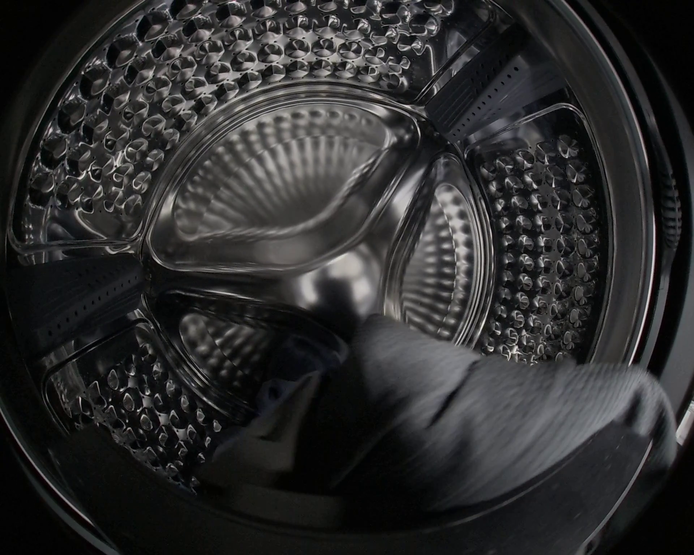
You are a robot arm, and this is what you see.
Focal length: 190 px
- which nearer point (281, 275) or point (450, 186): Point (281, 275)
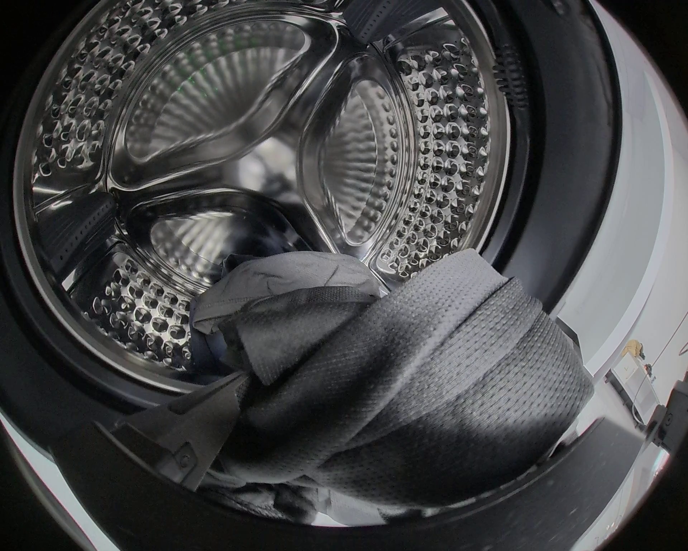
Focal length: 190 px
- which nearer point (206, 197) or point (205, 145): Point (205, 145)
